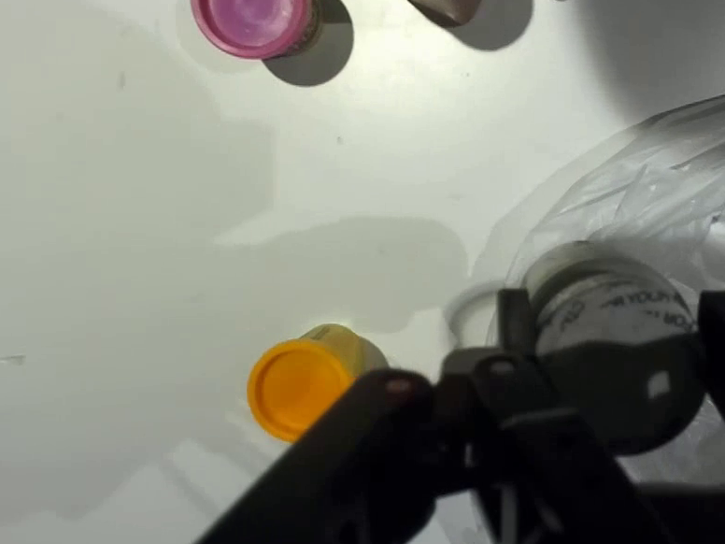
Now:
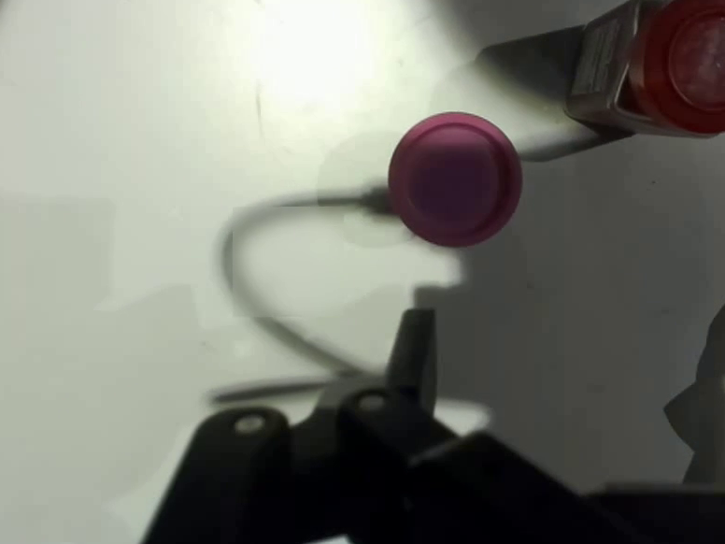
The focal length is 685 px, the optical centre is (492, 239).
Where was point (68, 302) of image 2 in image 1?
out of view
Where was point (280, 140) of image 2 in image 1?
out of view
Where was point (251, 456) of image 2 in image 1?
on the gripper
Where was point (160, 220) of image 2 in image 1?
[52, 4]
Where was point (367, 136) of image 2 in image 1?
out of view
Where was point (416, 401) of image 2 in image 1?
on the gripper
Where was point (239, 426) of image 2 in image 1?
on the gripper
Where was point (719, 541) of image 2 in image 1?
on the gripper
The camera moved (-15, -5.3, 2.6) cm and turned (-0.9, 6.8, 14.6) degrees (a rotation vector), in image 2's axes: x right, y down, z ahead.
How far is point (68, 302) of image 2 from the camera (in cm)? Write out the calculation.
In image 1: out of view, so can't triangulate
Depth by eye ≈ 30.5 cm
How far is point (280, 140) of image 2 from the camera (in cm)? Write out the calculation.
In image 1: out of view, so can't triangulate
Depth by eye ≈ 30.2 cm
